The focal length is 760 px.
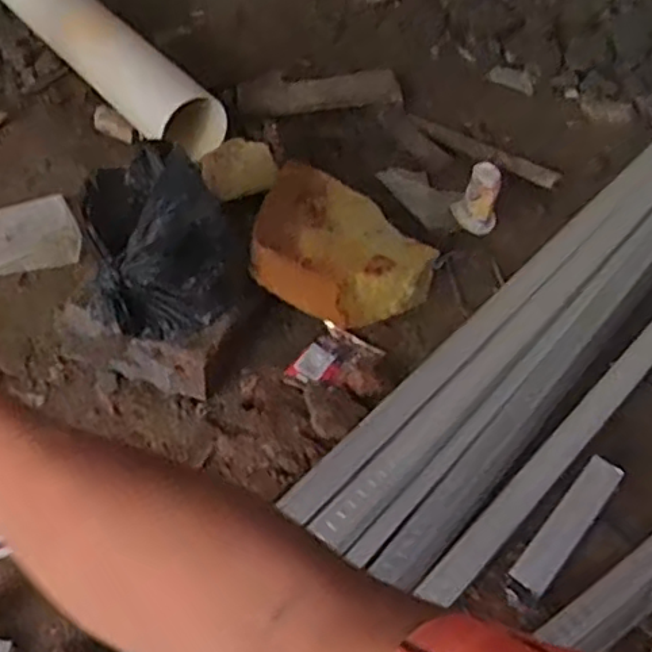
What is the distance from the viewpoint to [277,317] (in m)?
0.95

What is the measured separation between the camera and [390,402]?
3.412ft

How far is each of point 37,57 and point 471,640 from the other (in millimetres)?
1386

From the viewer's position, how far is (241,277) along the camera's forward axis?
3.027ft

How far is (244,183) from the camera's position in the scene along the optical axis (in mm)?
1107

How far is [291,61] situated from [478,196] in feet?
1.75

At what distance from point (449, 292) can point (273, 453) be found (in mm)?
344

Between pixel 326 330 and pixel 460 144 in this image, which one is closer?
pixel 326 330

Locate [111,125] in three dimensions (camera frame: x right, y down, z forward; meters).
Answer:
(-0.345, -0.323, 1.228)

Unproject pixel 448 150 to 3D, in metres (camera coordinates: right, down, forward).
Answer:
(0.192, -0.275, 1.211)

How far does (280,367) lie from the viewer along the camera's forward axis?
94.8cm

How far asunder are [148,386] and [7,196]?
43.2 centimetres

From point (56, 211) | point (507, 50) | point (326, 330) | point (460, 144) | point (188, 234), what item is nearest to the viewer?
point (188, 234)

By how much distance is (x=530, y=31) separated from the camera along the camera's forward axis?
1336mm

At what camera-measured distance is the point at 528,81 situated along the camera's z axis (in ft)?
4.50

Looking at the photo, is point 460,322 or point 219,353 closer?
point 219,353

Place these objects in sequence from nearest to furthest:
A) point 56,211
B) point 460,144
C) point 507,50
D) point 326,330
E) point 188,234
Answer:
point 188,234 → point 326,330 → point 56,211 → point 460,144 → point 507,50

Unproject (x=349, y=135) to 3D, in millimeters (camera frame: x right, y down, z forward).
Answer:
(36, -288, 1166)

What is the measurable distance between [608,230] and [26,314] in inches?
29.74

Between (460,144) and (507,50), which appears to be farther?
(507,50)

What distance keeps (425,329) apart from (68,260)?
492 millimetres

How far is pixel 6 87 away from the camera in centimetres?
131.1

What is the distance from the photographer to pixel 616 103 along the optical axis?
134.2 centimetres
